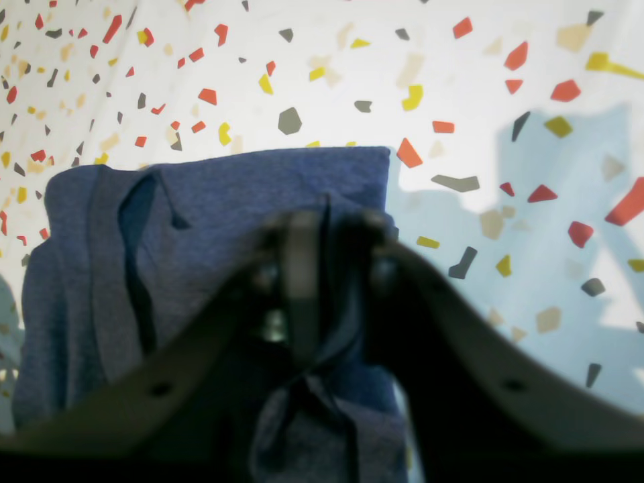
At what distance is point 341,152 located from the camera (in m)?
0.17

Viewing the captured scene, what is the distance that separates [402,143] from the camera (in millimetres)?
167

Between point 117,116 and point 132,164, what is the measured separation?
3.7cm

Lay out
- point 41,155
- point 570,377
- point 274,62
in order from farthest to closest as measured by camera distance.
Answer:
point 41,155
point 274,62
point 570,377

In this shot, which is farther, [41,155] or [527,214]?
[41,155]

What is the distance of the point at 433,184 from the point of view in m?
0.16

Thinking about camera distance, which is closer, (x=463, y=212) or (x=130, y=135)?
(x=463, y=212)

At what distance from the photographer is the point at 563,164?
0.14m

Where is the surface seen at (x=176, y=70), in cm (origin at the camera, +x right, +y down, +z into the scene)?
(-8.7, -10.3, 22.3)

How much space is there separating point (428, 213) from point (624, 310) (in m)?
0.08

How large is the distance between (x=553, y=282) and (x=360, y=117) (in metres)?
0.11

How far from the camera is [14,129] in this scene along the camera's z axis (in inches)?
11.26

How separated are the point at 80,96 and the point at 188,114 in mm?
99

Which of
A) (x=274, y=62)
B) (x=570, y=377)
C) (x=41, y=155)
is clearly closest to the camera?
(x=570, y=377)

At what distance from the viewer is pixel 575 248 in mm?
138

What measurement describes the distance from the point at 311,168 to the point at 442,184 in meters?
0.06

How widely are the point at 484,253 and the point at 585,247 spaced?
3.6cm

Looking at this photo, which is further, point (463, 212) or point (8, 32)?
point (8, 32)

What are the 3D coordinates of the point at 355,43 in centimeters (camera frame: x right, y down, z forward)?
(1.6, -9.7, 18.0)

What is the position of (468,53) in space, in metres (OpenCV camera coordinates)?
(0.064, -0.083, 0.159)

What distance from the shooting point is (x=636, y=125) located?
133 mm

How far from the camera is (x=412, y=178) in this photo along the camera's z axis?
0.16 meters

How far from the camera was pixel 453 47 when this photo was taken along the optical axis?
162mm
